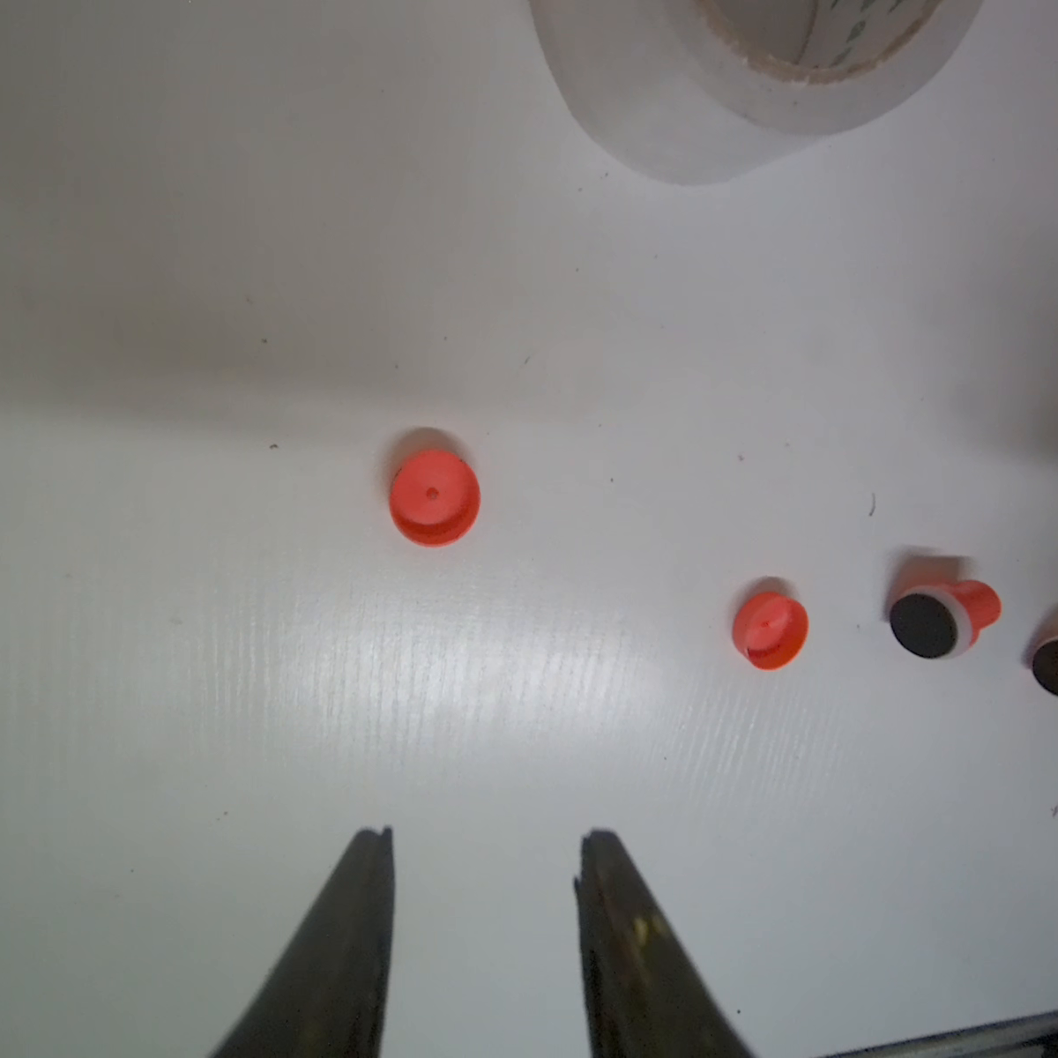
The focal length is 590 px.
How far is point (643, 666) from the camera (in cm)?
21.0
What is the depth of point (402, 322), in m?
0.161
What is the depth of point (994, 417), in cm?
21.9
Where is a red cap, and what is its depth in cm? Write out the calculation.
Location: (434, 490)
Edges: (435, 450), (435, 546)
Apparent span = 546 - 450 = 96 px
True span ≈ 2.6 cm
Distance from the camera = focal length · true span / apparent span = 590 · 2.6 / 96 = 16.0 cm
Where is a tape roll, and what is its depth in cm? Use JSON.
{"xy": [704, 85], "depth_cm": 12.2}
